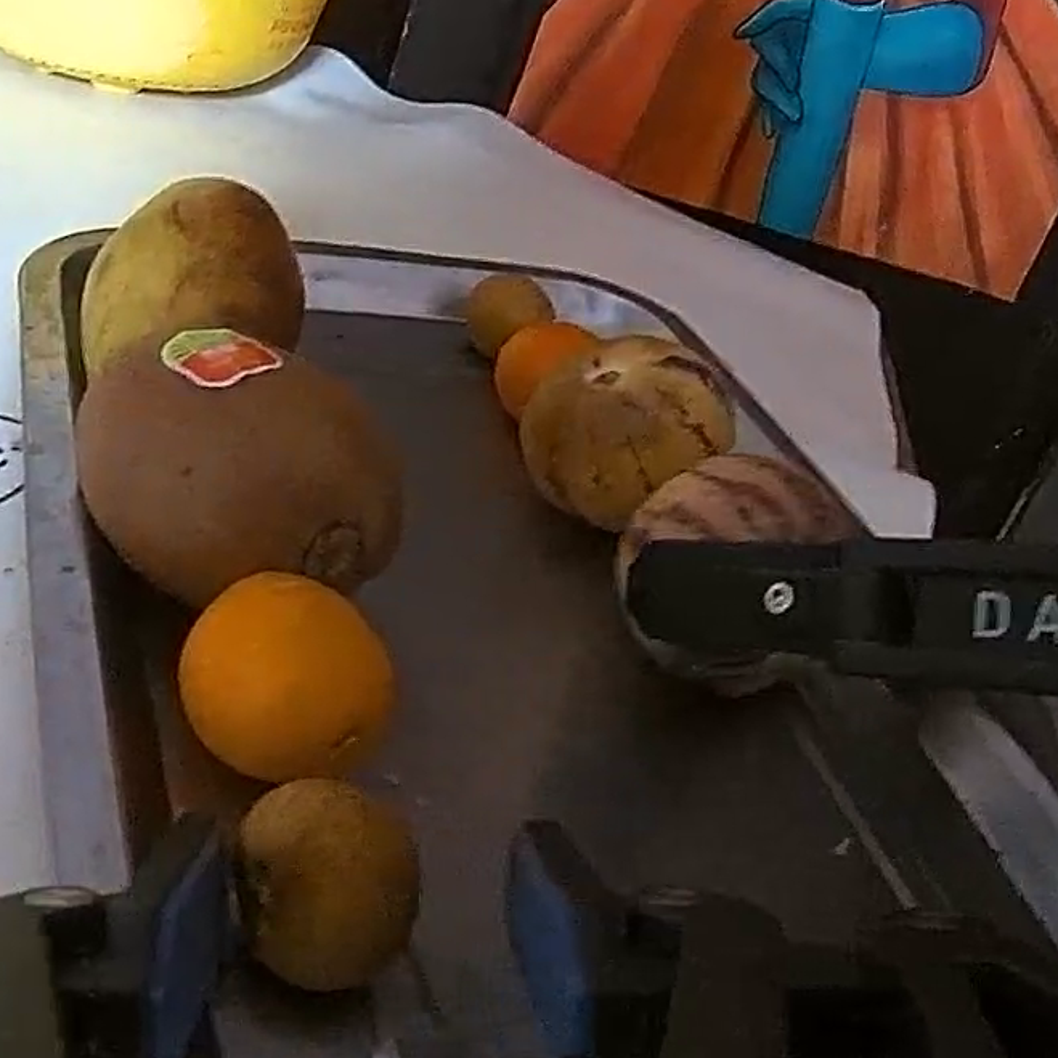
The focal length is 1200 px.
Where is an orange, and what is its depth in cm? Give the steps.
Location: (286, 676)
Edge pixels: (188, 632), (384, 731)
Size in pixels = √((384 - 188)² + (731 - 632)²) = 220 px
Physical size ≈ 3.4 cm
Depth = focal length × physical size / size in pixels = 1200 × 3.4 / 220 = 18.5 cm
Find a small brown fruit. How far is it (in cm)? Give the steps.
Location: (331, 904)
Edge pixels: (317, 778), (342, 991)
Size in pixels = √((342 - 317)² + (991 - 778)²) = 214 px
Physical size ≈ 2.9 cm
Depth = focal length × physical size / size in pixels = 1200 × 2.9 / 214 = 16.3 cm
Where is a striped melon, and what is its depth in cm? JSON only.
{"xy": [740, 508], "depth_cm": 22.1}
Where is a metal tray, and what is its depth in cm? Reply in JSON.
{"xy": [53, 572], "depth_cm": 20.4}
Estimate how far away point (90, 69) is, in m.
0.463
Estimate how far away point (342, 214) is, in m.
0.425
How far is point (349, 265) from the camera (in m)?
0.351
